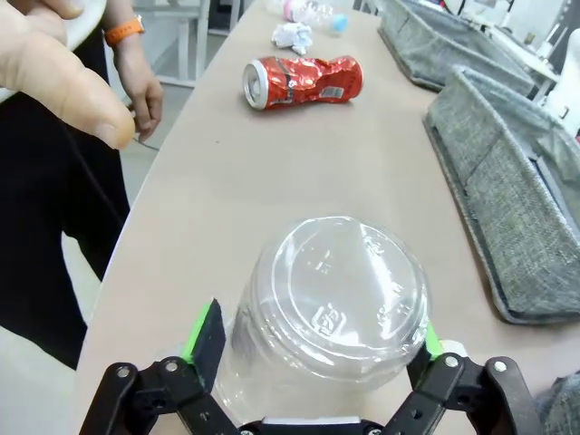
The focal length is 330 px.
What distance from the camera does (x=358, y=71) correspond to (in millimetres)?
332

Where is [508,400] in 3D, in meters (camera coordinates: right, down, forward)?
(0.062, 0.050, 0.070)

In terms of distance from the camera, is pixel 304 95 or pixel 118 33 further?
pixel 118 33

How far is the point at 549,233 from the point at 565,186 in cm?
26.5

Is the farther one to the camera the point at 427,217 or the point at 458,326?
the point at 427,217

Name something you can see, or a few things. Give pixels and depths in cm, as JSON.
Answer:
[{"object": "cup", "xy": [331, 309], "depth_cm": 10.7}]

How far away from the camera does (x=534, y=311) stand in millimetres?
198

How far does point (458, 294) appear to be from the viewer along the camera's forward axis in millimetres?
229

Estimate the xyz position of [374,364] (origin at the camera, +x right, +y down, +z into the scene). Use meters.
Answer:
(0.027, 0.046, 0.098)

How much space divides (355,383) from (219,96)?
1.024ft

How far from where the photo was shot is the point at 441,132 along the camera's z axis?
33.2 centimetres

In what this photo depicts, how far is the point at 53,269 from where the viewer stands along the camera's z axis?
0.371 meters

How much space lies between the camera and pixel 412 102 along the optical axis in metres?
0.404

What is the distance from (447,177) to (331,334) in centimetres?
27.4

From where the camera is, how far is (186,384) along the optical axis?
0.283 feet

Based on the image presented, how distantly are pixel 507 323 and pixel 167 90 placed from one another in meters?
2.142

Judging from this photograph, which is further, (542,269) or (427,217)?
(427,217)

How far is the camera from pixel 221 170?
0.860 ft
